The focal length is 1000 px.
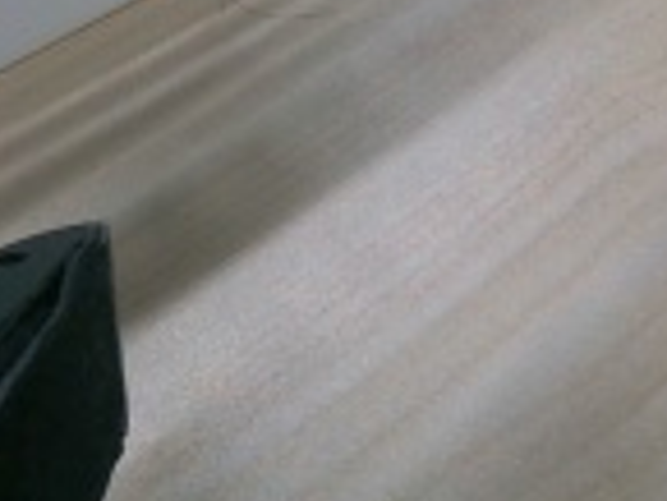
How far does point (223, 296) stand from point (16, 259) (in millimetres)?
44

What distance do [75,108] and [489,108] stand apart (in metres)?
0.059

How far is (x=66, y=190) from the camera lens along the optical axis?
135 millimetres

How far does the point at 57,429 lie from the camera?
0.269ft

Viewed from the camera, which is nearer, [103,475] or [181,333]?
[103,475]

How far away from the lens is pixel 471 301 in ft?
0.427

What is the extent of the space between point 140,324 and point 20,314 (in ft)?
0.159

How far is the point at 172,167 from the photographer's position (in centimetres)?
13.8

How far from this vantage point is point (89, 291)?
8.9 cm

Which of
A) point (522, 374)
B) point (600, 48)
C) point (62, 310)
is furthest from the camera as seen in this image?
point (600, 48)

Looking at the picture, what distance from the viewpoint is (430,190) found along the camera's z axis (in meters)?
0.138

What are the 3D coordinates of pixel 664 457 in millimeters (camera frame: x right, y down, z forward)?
(41, 26, 121)

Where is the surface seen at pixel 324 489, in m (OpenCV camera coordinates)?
(-0.001, 0.028, 0.118)

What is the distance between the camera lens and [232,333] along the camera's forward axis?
0.416ft

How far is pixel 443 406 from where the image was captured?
0.123 meters

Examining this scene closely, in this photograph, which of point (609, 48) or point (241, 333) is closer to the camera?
point (241, 333)

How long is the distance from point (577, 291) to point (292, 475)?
0.145ft

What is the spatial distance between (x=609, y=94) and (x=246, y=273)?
61 mm

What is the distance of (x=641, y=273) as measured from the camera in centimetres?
13.3

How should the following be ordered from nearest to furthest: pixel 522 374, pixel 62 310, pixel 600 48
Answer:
pixel 62 310, pixel 522 374, pixel 600 48

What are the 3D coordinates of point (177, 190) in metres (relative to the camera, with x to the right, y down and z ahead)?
(-0.021, -0.008, 0.136)
